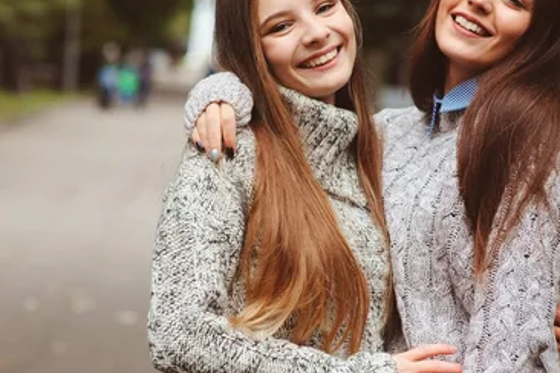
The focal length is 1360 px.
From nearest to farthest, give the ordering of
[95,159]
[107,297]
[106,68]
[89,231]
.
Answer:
[107,297]
[89,231]
[95,159]
[106,68]

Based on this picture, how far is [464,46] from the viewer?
276 cm

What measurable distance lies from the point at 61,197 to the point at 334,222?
52.0 feet

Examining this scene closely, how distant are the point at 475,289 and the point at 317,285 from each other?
0.29m

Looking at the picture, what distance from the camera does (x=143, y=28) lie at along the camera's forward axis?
61906 millimetres

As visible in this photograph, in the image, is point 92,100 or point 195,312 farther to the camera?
point 92,100

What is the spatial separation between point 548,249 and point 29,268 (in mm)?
9877

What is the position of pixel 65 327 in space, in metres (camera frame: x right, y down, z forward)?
(-1.50, 0.99, 9.45)

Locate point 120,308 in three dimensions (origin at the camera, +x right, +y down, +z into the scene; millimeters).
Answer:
(-1224, 931, 10353)

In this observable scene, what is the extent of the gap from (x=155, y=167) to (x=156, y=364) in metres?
22.2

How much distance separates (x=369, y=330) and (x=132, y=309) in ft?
25.9

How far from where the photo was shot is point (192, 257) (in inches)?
93.9

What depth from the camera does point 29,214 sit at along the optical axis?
16.0 metres

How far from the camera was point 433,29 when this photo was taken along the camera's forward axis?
3.00 metres

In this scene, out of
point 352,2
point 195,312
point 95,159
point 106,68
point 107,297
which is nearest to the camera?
point 195,312

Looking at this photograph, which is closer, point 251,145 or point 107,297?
point 251,145

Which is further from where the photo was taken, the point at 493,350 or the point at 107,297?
the point at 107,297

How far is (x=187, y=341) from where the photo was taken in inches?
93.7

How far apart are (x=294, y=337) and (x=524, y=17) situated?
782 millimetres

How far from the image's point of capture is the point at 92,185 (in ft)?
65.6

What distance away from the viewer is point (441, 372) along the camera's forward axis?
2.48 metres

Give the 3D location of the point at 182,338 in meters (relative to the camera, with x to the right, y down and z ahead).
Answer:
(-0.17, 0.27, 2.38)

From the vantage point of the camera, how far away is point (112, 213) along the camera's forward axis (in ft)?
54.5
